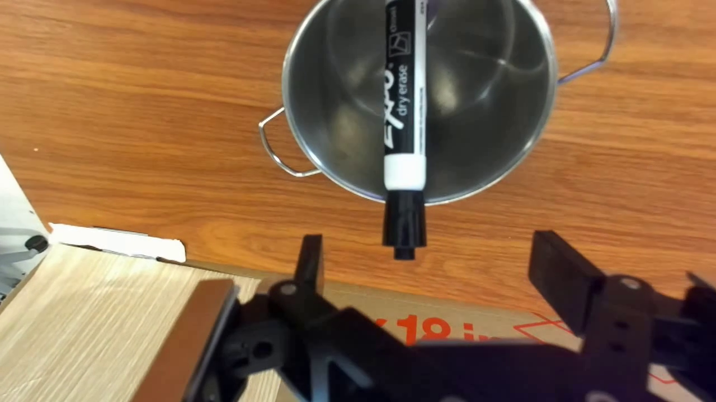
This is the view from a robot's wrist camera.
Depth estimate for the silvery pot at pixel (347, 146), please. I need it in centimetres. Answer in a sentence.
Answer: Along the camera's viewing axis, the silvery pot at pixel (347, 146) is 19.4 cm out.
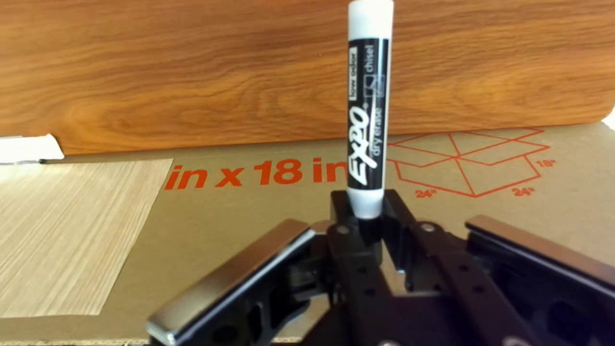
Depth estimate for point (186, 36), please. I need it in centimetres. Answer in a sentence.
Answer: Along the camera's viewing axis, point (186, 36) is 25.3 cm out.
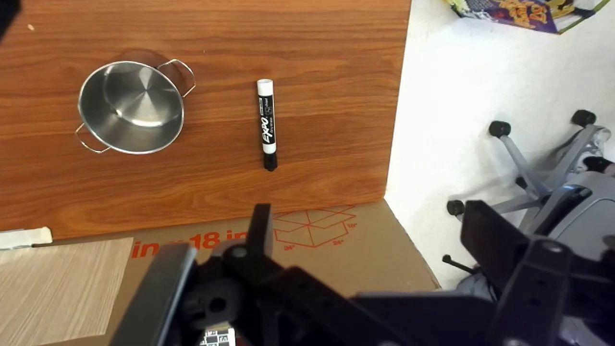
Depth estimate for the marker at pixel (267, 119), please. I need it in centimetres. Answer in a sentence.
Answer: Along the camera's viewing axis, the marker at pixel (267, 119) is 42.6 cm out.
